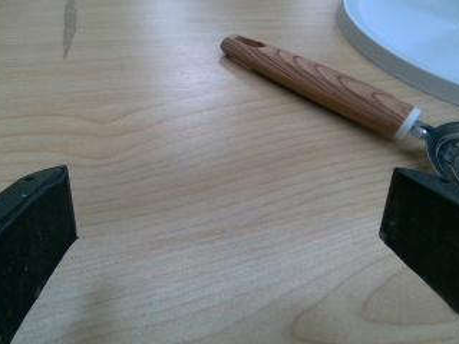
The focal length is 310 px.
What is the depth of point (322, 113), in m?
0.179
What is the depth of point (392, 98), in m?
0.159
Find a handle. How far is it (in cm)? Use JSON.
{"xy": [347, 96], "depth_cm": 16.4}
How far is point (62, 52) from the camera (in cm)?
20.2
